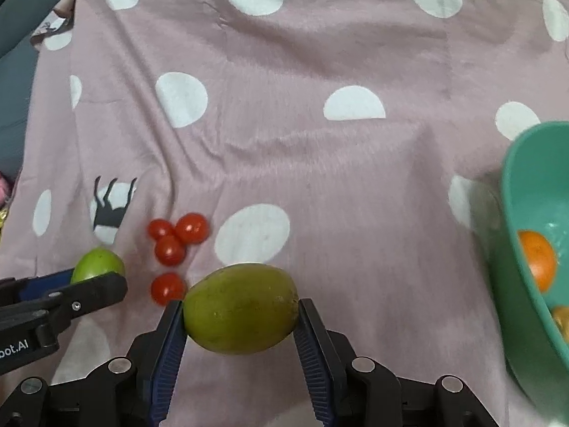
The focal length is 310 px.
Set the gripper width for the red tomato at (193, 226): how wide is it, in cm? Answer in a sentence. The real-world width of the red tomato at (193, 226) is close to 3.1 centimeters.
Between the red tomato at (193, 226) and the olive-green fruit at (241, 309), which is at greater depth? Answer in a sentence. Between the red tomato at (193, 226) and the olive-green fruit at (241, 309), the object deeper in the scene is the red tomato.
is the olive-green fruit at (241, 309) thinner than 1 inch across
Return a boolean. false
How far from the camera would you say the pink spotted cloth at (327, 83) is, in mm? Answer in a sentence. Looking through the camera, the pink spotted cloth at (327, 83) is about 314 millimeters away.
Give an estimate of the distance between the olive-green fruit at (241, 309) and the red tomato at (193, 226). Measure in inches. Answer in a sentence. A string stretched from the olive-green fruit at (241, 309) to the red tomato at (193, 226) would measure 6.9 inches.
